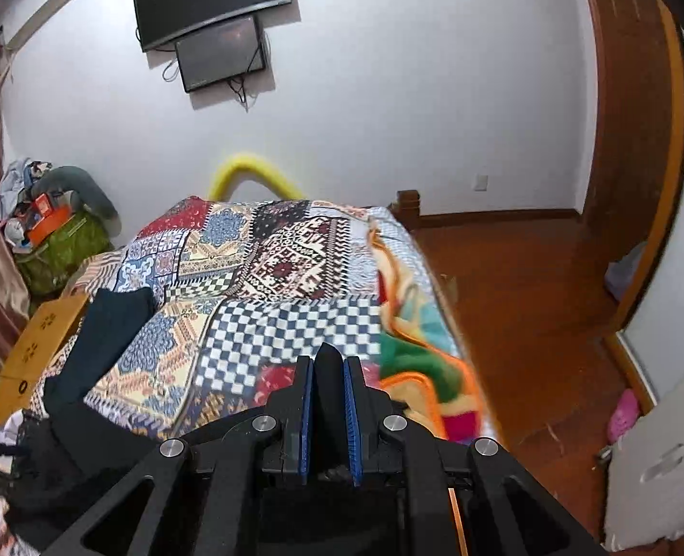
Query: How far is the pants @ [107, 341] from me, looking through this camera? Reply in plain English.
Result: Roughly 0.466 m from the viewpoint.
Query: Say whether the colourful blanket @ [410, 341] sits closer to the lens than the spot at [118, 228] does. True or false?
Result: True
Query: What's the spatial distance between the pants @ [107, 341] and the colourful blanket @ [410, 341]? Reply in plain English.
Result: Roughly 0.584 m in a straight line.
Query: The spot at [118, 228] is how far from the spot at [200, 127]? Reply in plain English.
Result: About 0.858 m apart.
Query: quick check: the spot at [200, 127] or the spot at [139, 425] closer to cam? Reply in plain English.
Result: Should be the spot at [139, 425].
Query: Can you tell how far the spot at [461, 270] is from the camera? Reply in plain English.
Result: The spot at [461, 270] sits about 1.343 m away.
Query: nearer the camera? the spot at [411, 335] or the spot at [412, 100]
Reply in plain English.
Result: The spot at [411, 335] is closer to the camera.
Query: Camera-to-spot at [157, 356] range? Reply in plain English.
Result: It's roughly 0.377 m from the lens.
